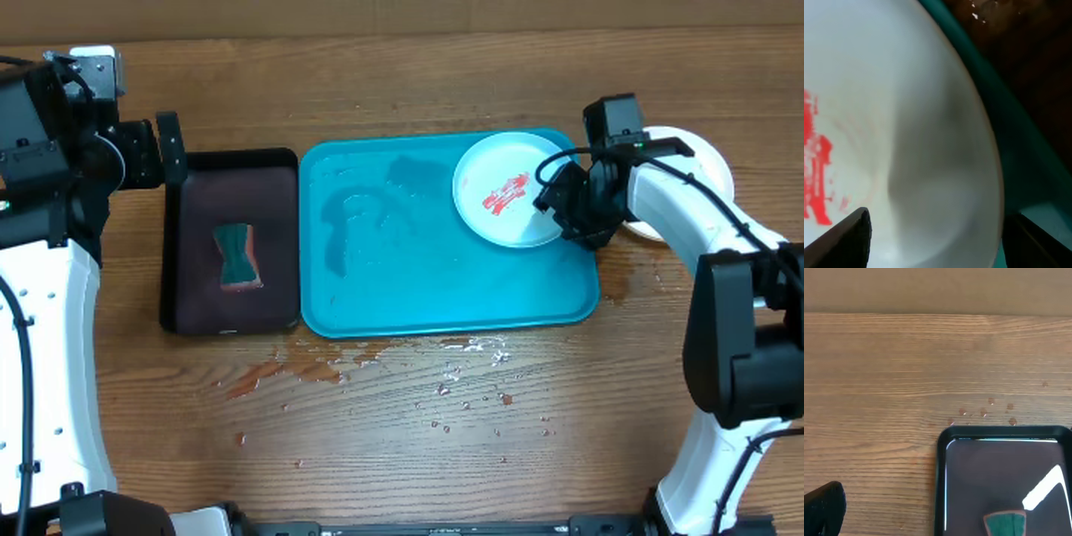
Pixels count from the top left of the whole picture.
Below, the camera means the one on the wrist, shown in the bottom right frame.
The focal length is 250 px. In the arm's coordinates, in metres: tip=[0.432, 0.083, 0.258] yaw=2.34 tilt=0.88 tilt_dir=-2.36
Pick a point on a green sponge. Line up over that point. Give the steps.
Green sponge: pixel (1006, 528)
Going straight down, the gripper lands at: (968, 512)
Offset right in the image ≈ 0.046 m
Offset up in the image ≈ -0.019 m
Image right, in the arm's axes = (cos(yaw), sin(yaw)) = (cos(2.34), sin(2.34)) = (-0.696, 0.718)
Image up, in the arm's axes = (-sin(yaw), cos(yaw)) = (-0.718, -0.696)
Move = offset right * image right + offset up * image up = 0.046 * (-0.696, 0.718) + (-0.019) * (-0.718, -0.696) = (-0.018, 0.046) m
New position = tip + move = (0.432, 0.083) + (-0.018, 0.046) = (0.414, 0.129) m
Distance to move = sqrt((-0.018)^2 + 0.046^2) = 0.049 m
Already lined up (within 0.02 m)? 0.049 >= 0.02, so no
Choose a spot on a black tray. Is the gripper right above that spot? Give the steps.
Black tray: pixel (966, 460)
Going straight down, the gripper lands at: (968, 512)
Offset right in the image ≈ -0.004 m
Offset up in the image ≈ 0.069 m
Image right, in the arm's axes = (cos(yaw), sin(yaw)) = (cos(2.34), sin(2.34)) = (-0.696, 0.718)
Image up, in the arm's axes = (-sin(yaw), cos(yaw)) = (-0.718, -0.696)
Move = offset right * image right + offset up * image up = -0.004 * (-0.696, 0.718) + 0.069 * (-0.718, -0.696) = (-0.047, -0.051) m
New position = tip + move = (0.432, 0.083) + (-0.047, -0.051) = (0.385, 0.032) m
Distance to move = sqrt((-0.047)^2 + (-0.051)^2) = 0.069 m
Lined up (within 0.02 m)? 0.069 >= 0.02, so no
